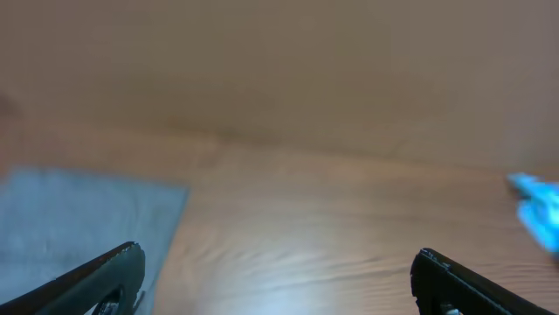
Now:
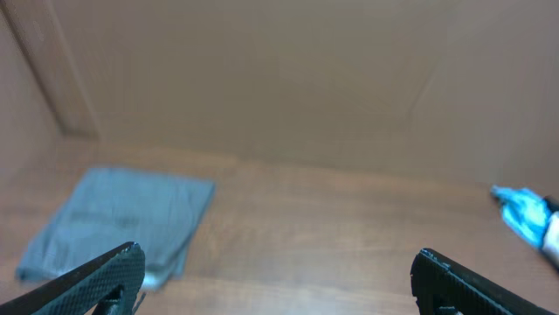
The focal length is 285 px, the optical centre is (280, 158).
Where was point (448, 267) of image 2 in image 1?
on the gripper
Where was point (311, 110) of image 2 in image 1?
[316, 91]
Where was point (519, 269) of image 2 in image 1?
[530, 284]
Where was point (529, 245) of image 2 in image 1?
[546, 249]
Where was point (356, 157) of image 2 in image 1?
[365, 141]
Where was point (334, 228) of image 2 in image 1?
[334, 242]
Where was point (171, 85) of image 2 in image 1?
[113, 51]
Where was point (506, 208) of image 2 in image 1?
[524, 205]
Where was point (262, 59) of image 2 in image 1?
[250, 21]
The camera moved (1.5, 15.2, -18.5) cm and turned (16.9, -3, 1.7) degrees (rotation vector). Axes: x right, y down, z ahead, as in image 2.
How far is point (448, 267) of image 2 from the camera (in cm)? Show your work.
Same point in image 1: it moves with the camera, so can't triangulate
Estimated depth: about 7.7 cm
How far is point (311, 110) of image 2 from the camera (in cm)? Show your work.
Same point in image 1: (316, 91)
Lens distortion: small
Corrected for the turn = (316, 91) rotated by (-16.9, 3, -1.7) degrees = (330, 175)
Shift in y = 175 - 110 = 65 px
Pixels from centre = 175 - 158 = 17 px
Depth = (focal length * move down - pixels from centre * move ahead) / shift = (285 * 15.2 - 17 * (-18.5)) / 65 = (4332 - (-314.5)) / 65 = 4646.5 / 65 = 71.5 cm
